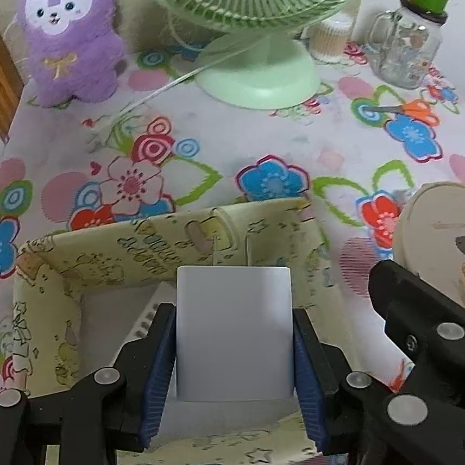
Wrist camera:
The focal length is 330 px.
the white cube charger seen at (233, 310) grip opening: 3.7 cm.
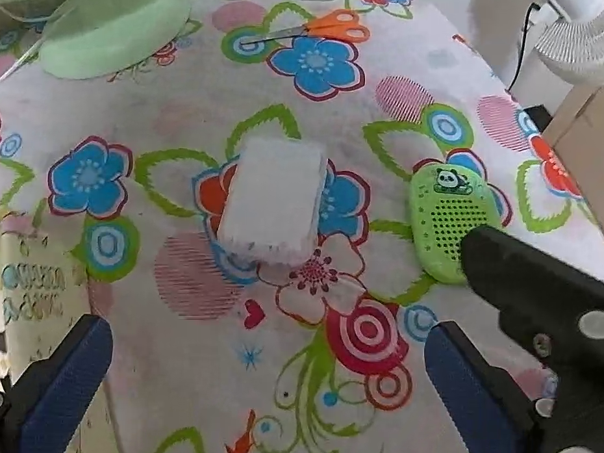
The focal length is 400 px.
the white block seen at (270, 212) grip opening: 5.6 cm.
